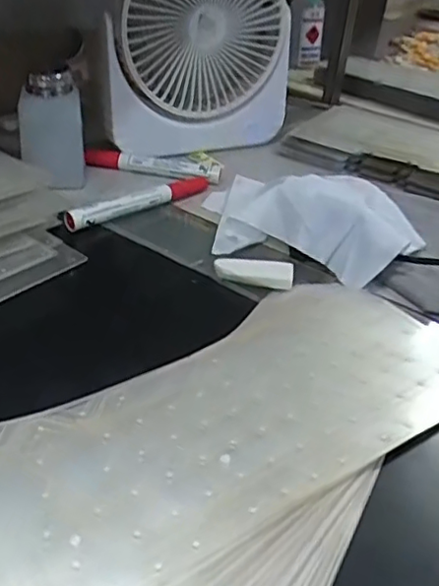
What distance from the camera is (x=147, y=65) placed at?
0.60 m

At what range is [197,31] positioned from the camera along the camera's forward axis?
1.821 feet

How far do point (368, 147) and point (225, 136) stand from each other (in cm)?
15.1

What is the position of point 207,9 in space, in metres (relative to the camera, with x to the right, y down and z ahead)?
(-0.012, -0.266, 0.575)

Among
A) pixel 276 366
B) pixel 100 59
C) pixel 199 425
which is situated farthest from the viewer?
pixel 100 59

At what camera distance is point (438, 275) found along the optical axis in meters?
0.46

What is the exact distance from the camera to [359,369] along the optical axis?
1.208 ft

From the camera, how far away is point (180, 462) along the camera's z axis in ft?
0.98

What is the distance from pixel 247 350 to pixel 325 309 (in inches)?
2.86

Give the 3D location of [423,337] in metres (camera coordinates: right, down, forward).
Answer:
(0.130, 0.028, 0.402)

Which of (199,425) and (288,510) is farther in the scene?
(199,425)

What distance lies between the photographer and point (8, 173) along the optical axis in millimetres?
454

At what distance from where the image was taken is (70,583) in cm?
24.8

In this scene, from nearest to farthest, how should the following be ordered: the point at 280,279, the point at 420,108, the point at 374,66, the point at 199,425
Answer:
the point at 199,425, the point at 280,279, the point at 420,108, the point at 374,66

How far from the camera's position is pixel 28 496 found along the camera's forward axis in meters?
0.28

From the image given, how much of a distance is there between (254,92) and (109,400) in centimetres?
40.1

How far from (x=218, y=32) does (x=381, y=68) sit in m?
0.42

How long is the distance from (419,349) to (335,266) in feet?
0.32

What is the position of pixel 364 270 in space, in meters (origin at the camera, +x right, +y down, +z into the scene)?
(0.104, -0.016, 0.450)

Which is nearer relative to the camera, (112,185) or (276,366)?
(276,366)

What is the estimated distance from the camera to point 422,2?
1.55 m

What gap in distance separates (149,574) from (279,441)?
0.305 ft

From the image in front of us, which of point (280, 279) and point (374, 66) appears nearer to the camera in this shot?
point (280, 279)
